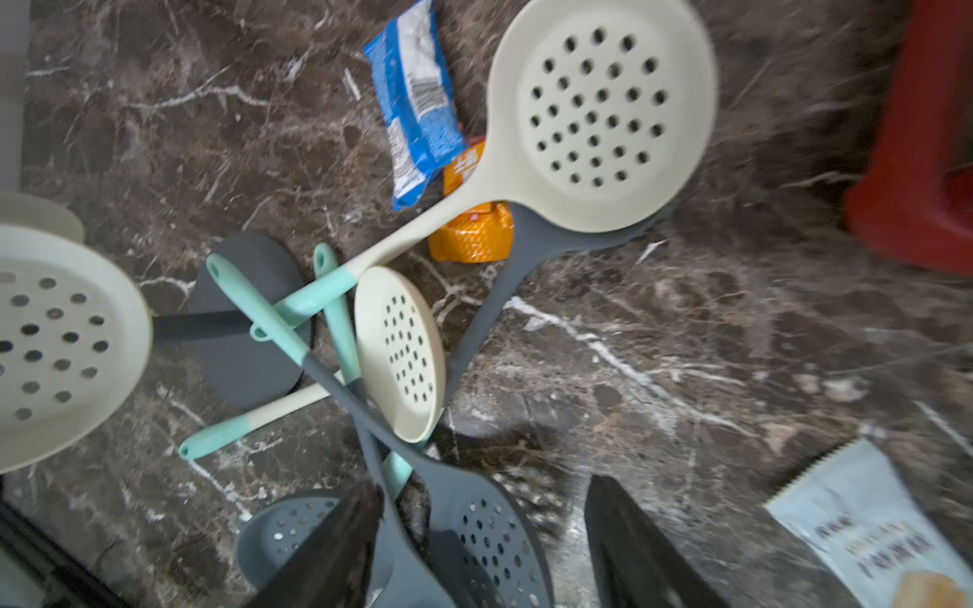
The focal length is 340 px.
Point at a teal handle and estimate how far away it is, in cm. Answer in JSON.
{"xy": [231, 281], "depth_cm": 23.5}
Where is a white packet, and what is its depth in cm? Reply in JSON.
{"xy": [846, 507], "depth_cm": 15.9}
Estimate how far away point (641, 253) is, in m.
0.19
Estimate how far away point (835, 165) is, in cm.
16.6
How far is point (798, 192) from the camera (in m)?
0.17
